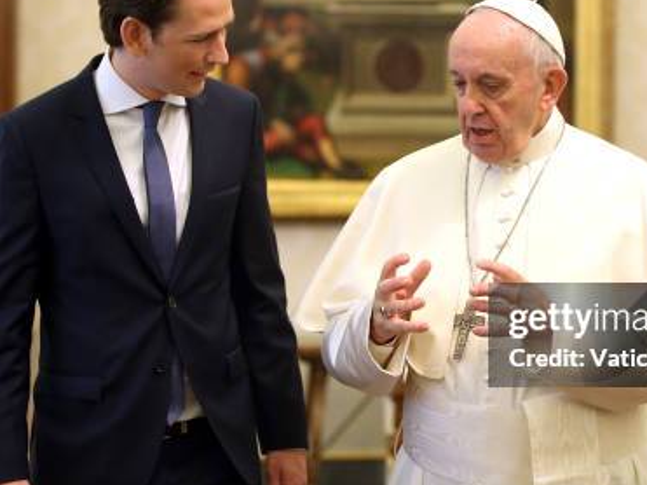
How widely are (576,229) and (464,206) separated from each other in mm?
246

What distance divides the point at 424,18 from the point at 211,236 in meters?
5.67

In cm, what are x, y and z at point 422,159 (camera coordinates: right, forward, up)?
(20, 359, 17)

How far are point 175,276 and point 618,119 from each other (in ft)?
19.9

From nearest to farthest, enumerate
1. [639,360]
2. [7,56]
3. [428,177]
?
[639,360] < [428,177] < [7,56]

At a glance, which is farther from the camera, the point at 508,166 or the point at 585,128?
the point at 585,128

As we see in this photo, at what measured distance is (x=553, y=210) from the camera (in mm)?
3377

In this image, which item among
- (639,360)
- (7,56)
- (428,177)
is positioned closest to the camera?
(639,360)

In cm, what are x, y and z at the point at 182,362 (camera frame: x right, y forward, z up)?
(-25, 315, -21)

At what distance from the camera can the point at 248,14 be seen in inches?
341

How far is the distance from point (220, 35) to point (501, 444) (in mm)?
914

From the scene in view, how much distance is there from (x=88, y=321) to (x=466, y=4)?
5873mm

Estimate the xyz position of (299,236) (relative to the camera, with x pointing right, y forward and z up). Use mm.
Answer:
(-123, 8833, 31)

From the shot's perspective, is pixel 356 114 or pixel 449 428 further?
pixel 356 114

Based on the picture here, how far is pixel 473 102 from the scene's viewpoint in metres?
3.19

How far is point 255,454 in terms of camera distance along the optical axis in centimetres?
323

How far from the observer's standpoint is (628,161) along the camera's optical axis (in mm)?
3428

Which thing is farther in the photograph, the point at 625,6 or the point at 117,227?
the point at 625,6

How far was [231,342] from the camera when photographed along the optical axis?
3241 mm

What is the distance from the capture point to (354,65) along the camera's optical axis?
28.6 feet

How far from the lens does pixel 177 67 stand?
10.2 ft

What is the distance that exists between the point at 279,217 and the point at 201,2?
5685 millimetres

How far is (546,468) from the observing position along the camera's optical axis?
319 cm
